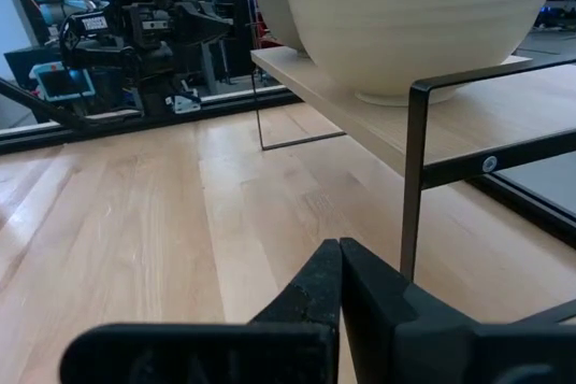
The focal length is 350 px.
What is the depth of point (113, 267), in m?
0.334
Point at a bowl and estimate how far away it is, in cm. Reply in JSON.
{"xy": [385, 41], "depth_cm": 16.9}
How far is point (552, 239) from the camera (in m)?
0.319
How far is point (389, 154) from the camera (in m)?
0.168
